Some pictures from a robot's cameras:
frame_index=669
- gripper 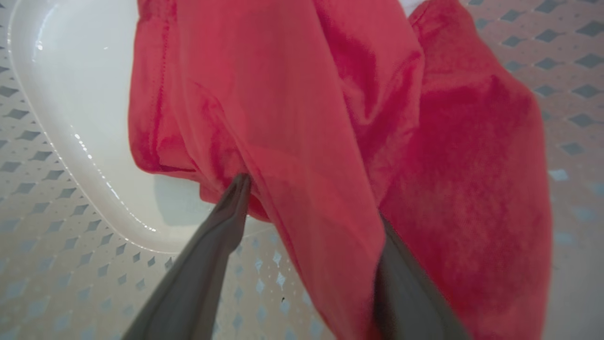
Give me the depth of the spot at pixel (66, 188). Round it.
5 inches.

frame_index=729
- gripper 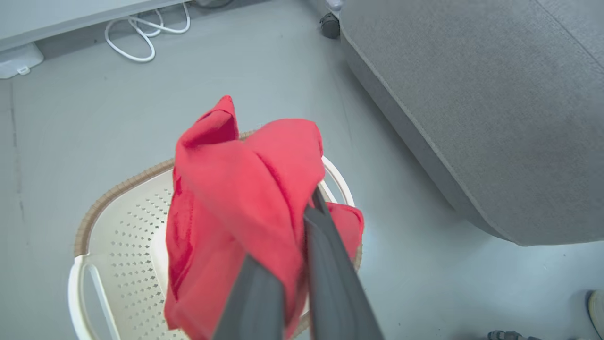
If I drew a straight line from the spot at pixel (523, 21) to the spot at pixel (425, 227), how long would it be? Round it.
15 inches.

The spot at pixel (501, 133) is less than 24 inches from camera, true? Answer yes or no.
Yes.

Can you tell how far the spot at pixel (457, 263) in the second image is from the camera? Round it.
18 inches.

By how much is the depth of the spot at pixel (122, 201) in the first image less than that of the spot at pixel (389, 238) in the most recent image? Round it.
12 inches.

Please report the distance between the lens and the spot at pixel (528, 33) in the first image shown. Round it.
4 inches.

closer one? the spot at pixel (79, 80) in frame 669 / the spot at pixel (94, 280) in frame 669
The spot at pixel (94, 280) in frame 669.

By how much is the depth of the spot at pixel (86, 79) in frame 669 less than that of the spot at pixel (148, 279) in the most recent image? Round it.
7 inches.

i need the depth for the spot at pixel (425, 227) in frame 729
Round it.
19 inches.

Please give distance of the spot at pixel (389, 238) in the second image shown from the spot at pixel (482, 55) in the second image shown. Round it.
13 inches.

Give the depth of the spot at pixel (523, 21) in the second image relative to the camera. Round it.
10 inches.

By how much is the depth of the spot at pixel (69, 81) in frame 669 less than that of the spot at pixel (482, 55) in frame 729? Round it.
6 inches.

